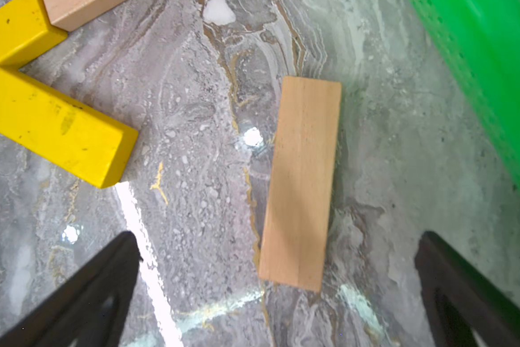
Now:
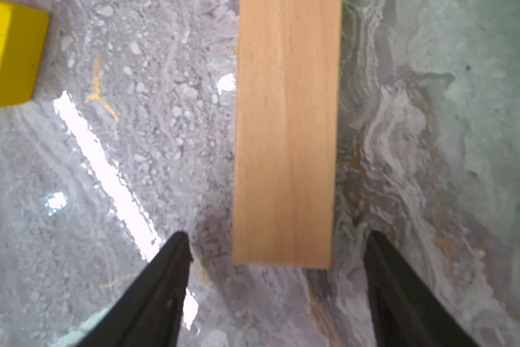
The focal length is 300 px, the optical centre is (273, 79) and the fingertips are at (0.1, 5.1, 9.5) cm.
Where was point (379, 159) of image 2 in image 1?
[329, 259]
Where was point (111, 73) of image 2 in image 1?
[168, 173]
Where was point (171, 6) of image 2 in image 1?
[210, 137]
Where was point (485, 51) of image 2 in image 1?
[406, 196]
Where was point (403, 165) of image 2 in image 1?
[345, 267]
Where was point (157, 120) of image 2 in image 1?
[191, 208]
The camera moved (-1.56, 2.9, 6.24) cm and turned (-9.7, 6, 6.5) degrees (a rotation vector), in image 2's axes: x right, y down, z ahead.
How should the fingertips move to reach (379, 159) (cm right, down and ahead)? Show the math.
Match in image 1: (329, 259)
Lens distortion: small
With the camera's turn undone = (329, 259) rotated by (9.7, -6, -6.5) degrees = (309, 189)
Shift in x = 309 - 379 = -70 px
Pixels from centre = 309 - 273 = 36 px
Depth = (focal length * move right - pixels from centre * move ahead) / shift = (300 * (-1.56) - 36 * 6.24) / (-70) = (-468 - 224.64) / (-70) = -692.64 / (-70) = 9.9 cm
Right of the camera = (x - centre x) * depth / focal length = (379 - 273) * 9.9 / 300 = 3.5 cm
Down from the camera = (y - centre y) * depth / focal length = (159 - 79) * 9.9 / 300 = 2.6 cm
Offset = (right, down, depth) - fingertips = (3.5, 2.6, 9.9) - (0.1, 5.1, 9.5) = (3.4, -2.5, 0.4) cm
Would closing now pinch that exact spot? no
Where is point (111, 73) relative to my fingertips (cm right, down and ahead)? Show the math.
Match in image 1: (168, 173)
Lens distortion: small, but non-square pixels can throw off triangulation
Depth by eye: about 10.2 cm
Right of the camera = (x - centre x) * depth / focal length = (111 - 273) * 10.2 / 300 = -5.5 cm
Down from the camera = (y - centre y) * depth / focal length = (73 - 79) * 10.2 / 300 = -0.2 cm
Offset = (right, down, depth) - fingertips = (-5.5, -0.2, 10.2) - (0.1, 5.1, 9.5) = (-5.6, -5.3, 0.7) cm
Would closing now pinch that exact spot? no
